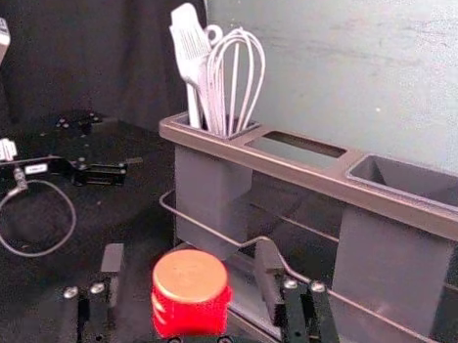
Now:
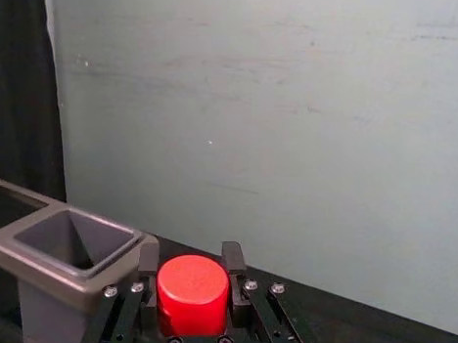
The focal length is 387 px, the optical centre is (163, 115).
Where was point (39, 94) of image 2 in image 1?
hidden
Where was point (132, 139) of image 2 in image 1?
[286, 104]
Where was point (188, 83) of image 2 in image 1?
[358, 47]
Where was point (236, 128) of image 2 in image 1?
[414, 95]
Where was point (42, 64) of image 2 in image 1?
hidden
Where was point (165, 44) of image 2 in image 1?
[335, 6]
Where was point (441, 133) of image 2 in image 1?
out of view
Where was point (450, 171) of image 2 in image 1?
out of view
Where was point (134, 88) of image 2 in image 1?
[293, 53]
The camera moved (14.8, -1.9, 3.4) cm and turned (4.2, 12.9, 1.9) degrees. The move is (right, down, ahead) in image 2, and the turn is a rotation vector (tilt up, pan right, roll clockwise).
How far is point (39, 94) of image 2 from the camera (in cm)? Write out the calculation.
Match in image 1: hidden, so can't triangulate
Depth ≈ 92.0 cm
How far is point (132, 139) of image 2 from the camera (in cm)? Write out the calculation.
Match in image 1: (286, 104)
Lens distortion: small
Without the rotation = (286, 104) rotated by (-4.2, -12.9, -1.9) degrees = (195, 130)
Parallax in x = 195 - 132 = 63 px
Pixels from centre = 195 - 163 = 32 px
Depth = (focal length × move right - pixels from centre × move ahead) / parallax = (387 × 14.8 - 32 × 3.4) / 63 = (5727.6 - 108.8) / 63 = 5618.8 / 63 = 89.2 cm
